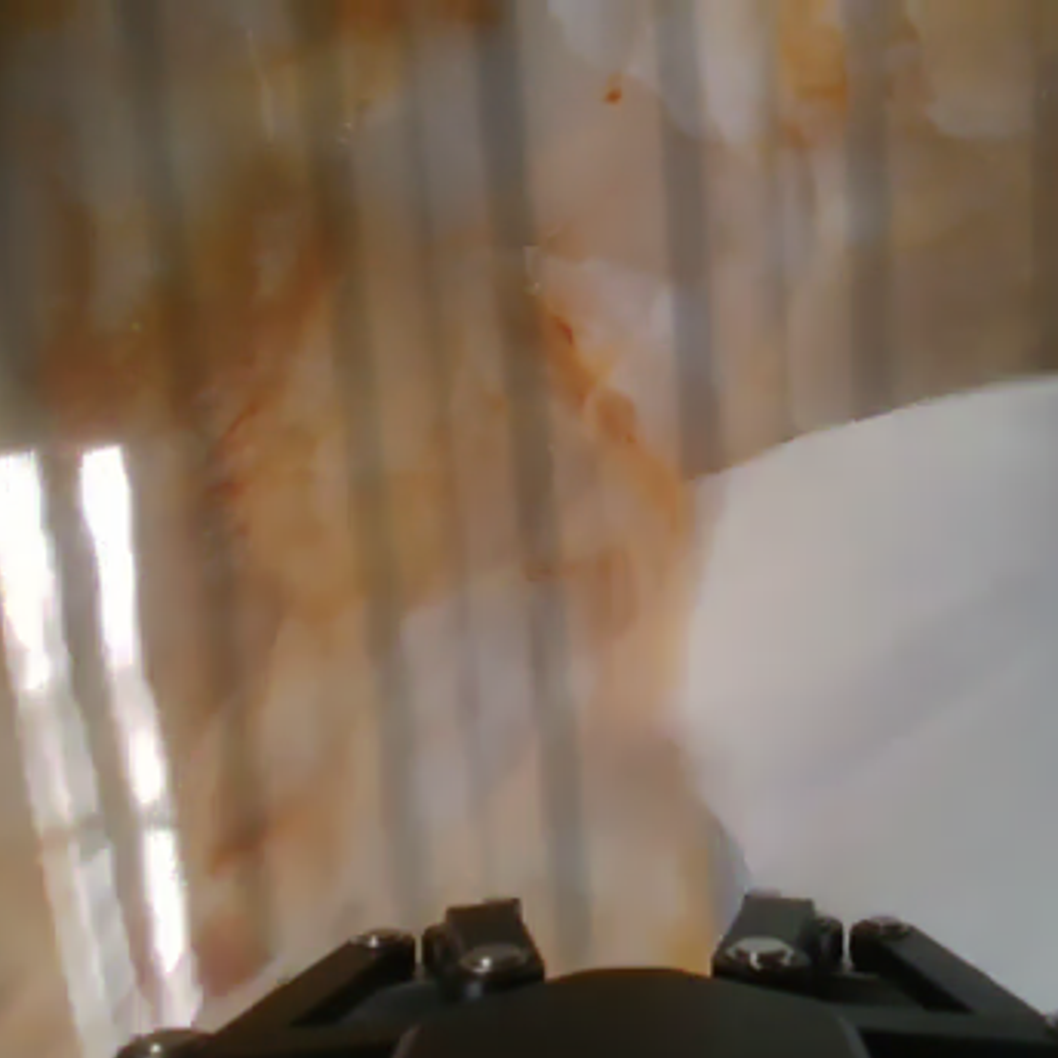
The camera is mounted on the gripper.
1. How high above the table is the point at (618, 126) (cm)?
Around 0.0 cm.
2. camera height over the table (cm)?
Around 35.4 cm.
